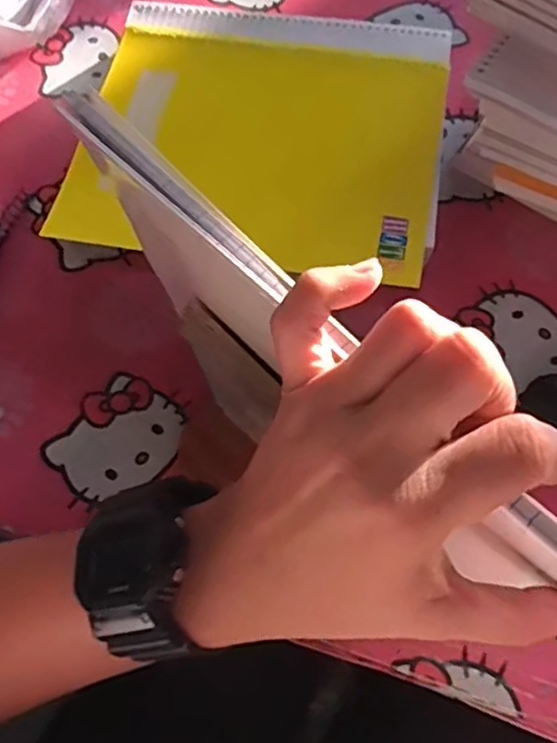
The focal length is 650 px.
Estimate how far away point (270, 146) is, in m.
0.447
